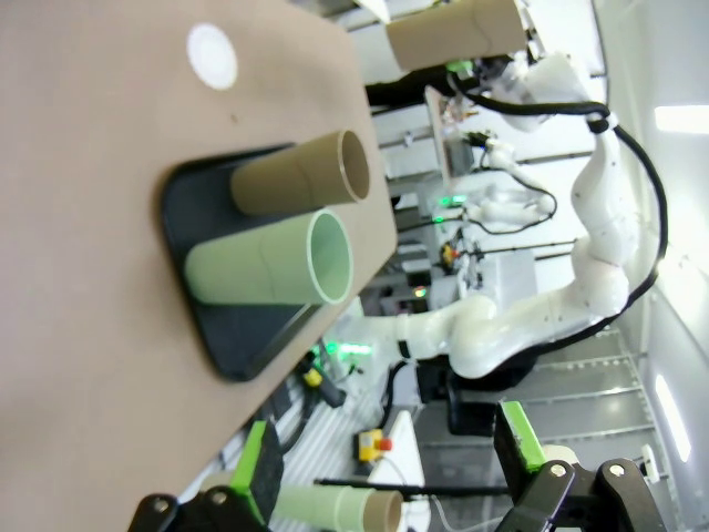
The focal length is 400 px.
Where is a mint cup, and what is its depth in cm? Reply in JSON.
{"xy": [294, 261], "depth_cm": 33.0}
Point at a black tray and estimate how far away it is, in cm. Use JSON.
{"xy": [245, 337], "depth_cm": 48.3}
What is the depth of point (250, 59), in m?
0.53
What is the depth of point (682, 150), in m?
2.49
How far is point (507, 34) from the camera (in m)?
0.38
